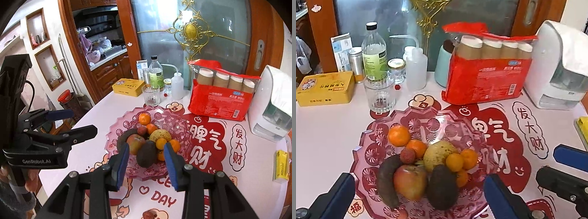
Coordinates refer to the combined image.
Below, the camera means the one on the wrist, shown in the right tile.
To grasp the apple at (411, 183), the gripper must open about 2.2 in.
